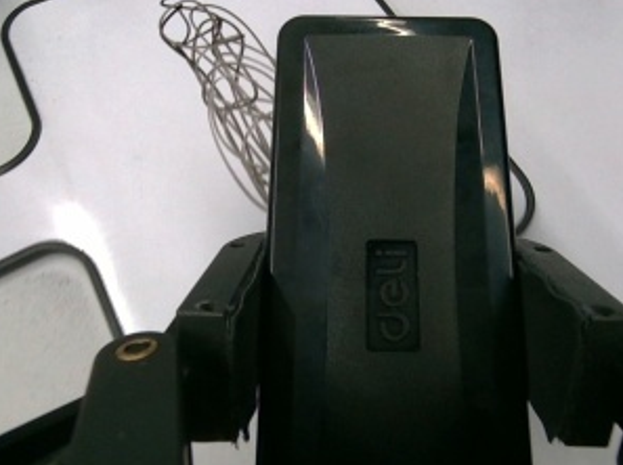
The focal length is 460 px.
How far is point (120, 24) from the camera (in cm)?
21.1
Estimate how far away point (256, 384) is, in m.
0.075
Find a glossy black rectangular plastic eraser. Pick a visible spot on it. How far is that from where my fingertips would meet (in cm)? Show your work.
Where the fingertips would meet: at (373, 258), depth ≈ 11.2 cm
Glossy black rectangular plastic eraser: at (395, 367), depth ≈ 7.4 cm
Ahead = object depth − fingertip depth = 7.4 − 11.2 = -3.8 cm
Right of the fingertips ≈ 0.1 cm
Down from the fingertips ≈ 1.6 cm
Distance = √(ahead² + right² + down²) = √((-3.8)² + 0.1² + 1.6²) = 4.1 cm
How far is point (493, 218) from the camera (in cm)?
7.9
